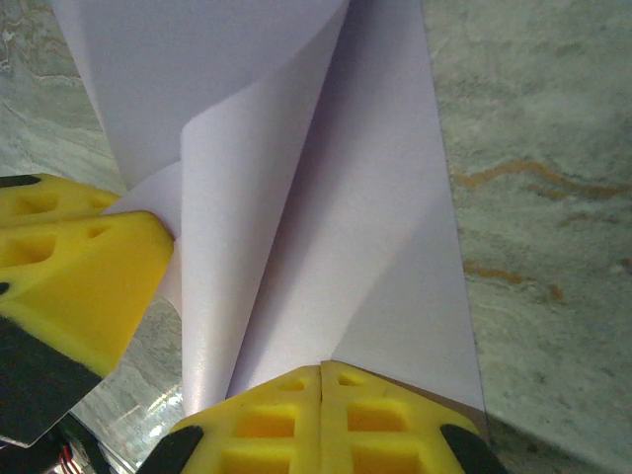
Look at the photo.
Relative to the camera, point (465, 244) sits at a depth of 0.060m.
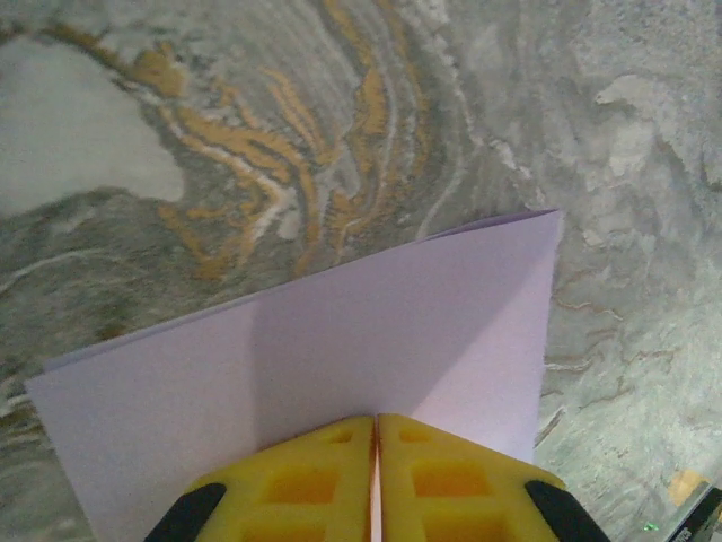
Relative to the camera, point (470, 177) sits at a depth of 0.089m.
